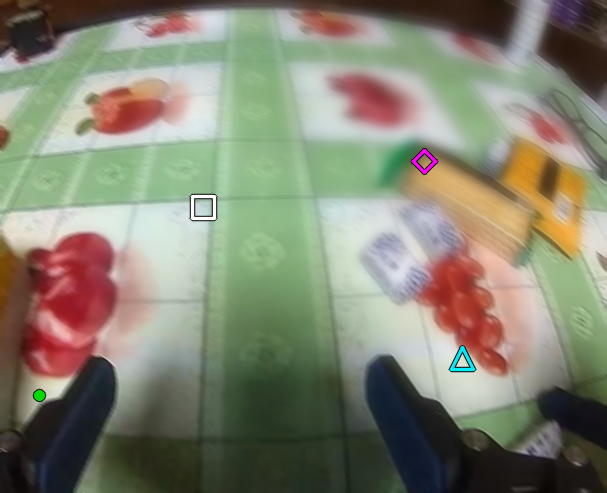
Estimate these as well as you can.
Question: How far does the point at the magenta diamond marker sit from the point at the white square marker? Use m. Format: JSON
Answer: {"value_m": 0.141}

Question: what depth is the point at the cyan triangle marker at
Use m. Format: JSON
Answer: {"value_m": 0.176}

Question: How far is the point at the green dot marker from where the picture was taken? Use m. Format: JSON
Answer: {"value_m": 0.137}

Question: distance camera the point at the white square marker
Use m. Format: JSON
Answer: {"value_m": 0.219}

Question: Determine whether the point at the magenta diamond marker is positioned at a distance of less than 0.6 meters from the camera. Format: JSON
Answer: {"value": true}

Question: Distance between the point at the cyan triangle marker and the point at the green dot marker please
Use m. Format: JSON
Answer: {"value_m": 0.203}

